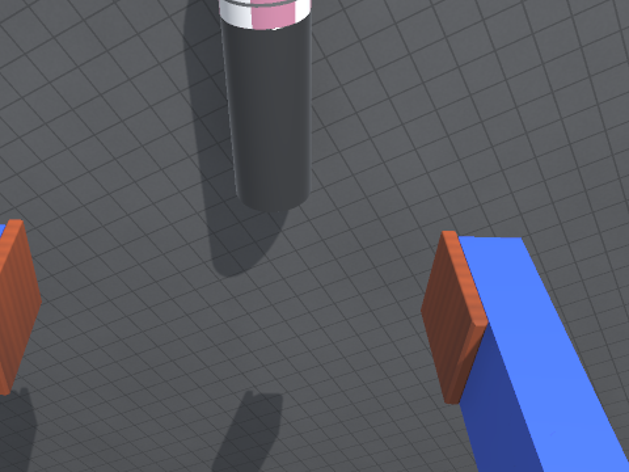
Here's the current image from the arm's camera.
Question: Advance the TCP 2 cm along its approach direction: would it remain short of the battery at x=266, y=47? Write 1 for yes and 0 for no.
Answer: 1

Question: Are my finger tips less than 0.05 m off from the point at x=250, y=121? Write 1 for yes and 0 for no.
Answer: 1

